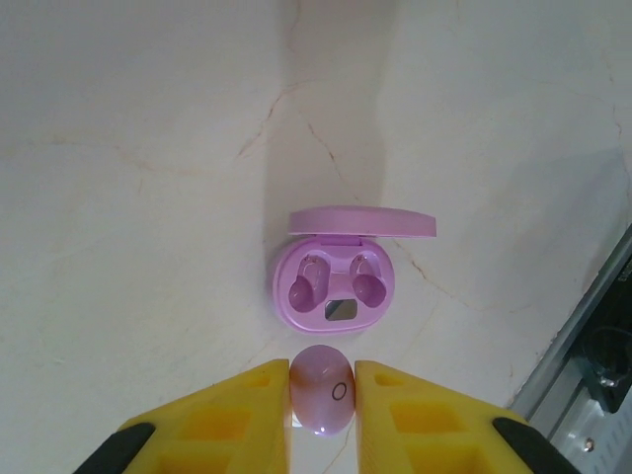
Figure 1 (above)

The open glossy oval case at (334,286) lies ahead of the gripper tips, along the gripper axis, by 0.07 m.
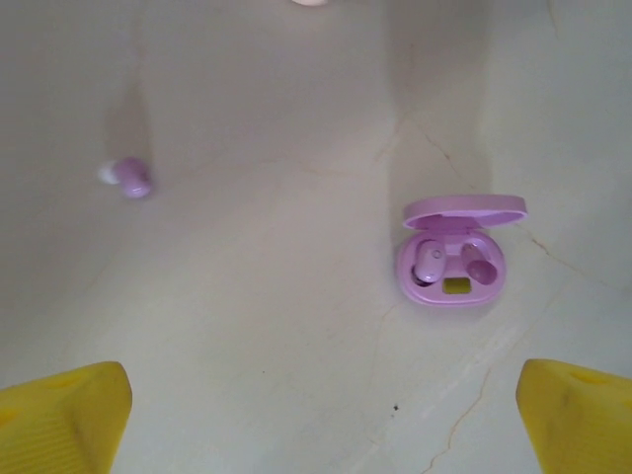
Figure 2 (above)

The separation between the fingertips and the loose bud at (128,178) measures 0.15 m.
